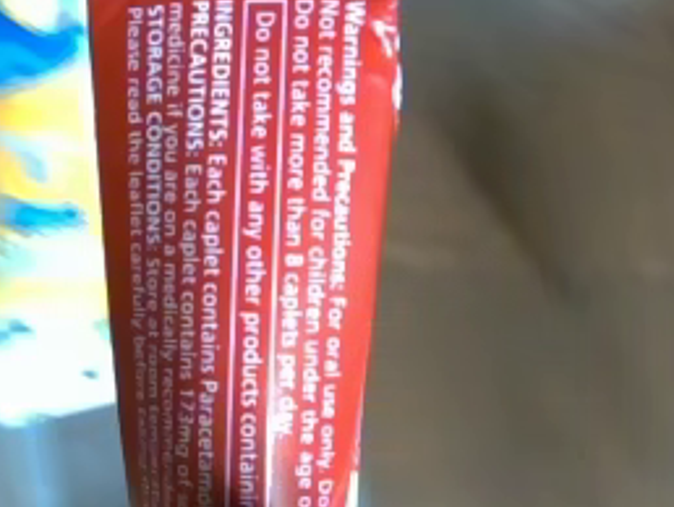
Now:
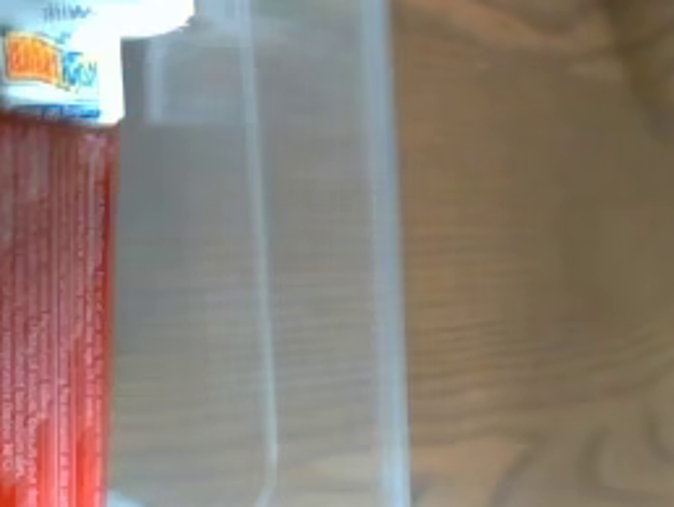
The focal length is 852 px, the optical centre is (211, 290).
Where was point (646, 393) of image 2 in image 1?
[596, 500]
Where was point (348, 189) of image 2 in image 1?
hidden
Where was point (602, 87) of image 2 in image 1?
[513, 279]
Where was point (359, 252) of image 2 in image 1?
hidden
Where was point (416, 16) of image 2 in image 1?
hidden
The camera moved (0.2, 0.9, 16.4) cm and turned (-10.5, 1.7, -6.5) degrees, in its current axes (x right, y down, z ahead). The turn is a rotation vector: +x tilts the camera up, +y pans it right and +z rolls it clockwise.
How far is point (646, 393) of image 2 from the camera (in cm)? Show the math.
Same point in image 1: (596, 500)
Lens distortion: small
Without the rotation = (596, 500) rotated by (10.5, -1.7, 6.5) degrees = (538, 377)
Parallax in x = 538 − 646 = -108 px
Pixels from centre = 538 − 211 = 327 px
Depth = (focal length × move right − pixels from centre × move ahead) ÷ parallax = (852 × 0.2 − 327 × 16.4) ÷ (-108) = (170.4 − 5362.8) ÷ (-108) = -5192.4 ÷ (-108) = 48.1 cm
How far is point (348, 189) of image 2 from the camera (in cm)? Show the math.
Same point in image 1: hidden, so can't triangulate
Depth ≈ 30.5 cm
